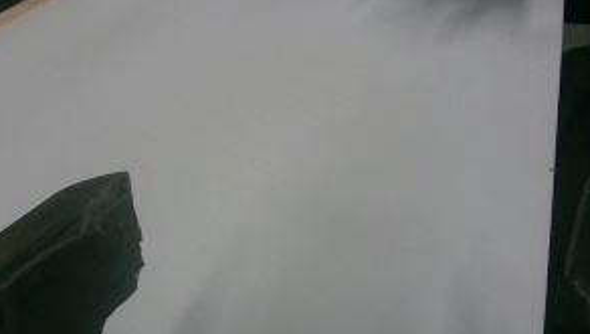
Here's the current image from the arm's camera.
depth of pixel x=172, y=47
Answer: 354 mm.
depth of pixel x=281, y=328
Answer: 164 mm.
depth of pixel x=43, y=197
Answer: 240 mm.
